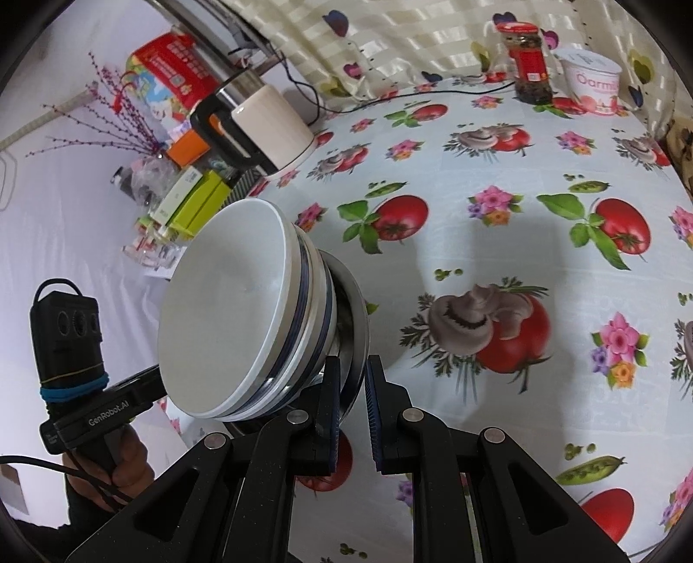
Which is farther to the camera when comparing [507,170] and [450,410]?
[507,170]

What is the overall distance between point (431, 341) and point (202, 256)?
0.581 feet

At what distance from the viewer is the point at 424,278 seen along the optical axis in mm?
230

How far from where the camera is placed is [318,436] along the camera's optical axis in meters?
0.07

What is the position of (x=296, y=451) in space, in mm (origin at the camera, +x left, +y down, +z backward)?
(14, 45, -66)

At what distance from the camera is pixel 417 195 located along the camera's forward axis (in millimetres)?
279

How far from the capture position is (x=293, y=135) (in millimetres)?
451

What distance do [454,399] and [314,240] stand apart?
253mm

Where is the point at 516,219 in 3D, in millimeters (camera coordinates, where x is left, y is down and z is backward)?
(-158, -70, -203)

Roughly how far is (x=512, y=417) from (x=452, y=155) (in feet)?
0.96

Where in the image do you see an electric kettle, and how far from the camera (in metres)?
(264,129), 0.416 metres

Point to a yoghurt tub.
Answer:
(594, 82)

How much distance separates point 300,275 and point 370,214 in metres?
0.23

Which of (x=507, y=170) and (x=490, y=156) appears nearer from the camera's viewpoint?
(x=507, y=170)

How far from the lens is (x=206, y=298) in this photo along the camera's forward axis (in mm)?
152

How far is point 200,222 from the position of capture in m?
0.53

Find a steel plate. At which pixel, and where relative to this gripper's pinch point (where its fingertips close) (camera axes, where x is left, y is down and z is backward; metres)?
[353,341], offset (-0.003, -0.015, 0.008)

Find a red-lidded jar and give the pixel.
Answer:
[528, 65]

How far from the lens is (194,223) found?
52.4cm

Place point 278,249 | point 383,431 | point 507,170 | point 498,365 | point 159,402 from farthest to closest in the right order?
point 159,402, point 507,170, point 498,365, point 278,249, point 383,431

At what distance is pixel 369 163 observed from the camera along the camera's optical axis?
36.1 centimetres
